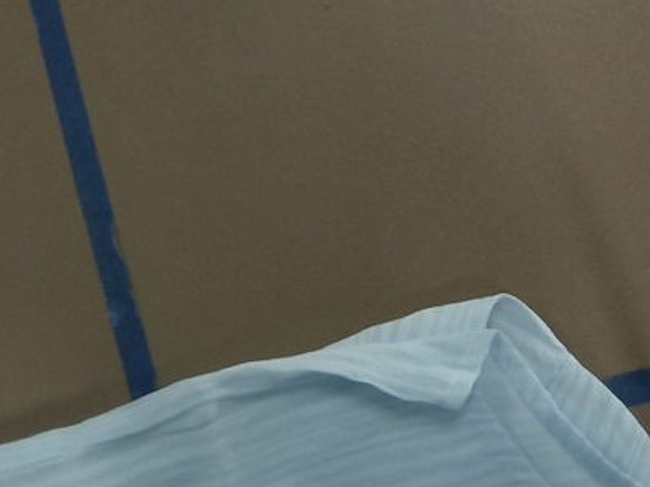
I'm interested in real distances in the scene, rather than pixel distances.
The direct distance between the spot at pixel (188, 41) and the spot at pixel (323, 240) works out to 3 inches.
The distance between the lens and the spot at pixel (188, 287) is 9 inches.
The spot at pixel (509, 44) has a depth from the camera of 9 inches.
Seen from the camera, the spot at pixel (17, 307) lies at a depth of 9 inches.
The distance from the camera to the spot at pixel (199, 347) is 9 inches.
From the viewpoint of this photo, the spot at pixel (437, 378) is 9 inches away.
